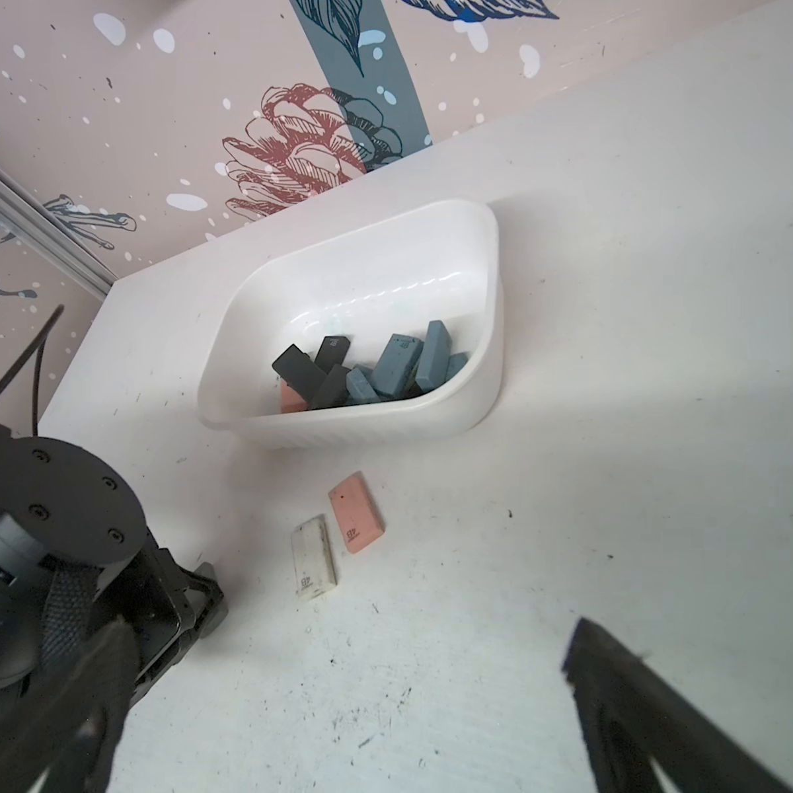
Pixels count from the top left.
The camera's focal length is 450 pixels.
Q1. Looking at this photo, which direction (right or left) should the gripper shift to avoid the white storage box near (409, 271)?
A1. left

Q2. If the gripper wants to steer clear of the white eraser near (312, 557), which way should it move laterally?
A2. right

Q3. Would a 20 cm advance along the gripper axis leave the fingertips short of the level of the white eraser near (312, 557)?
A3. no

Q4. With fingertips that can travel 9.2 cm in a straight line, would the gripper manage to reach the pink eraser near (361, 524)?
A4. no

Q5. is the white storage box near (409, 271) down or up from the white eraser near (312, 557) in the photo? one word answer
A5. up

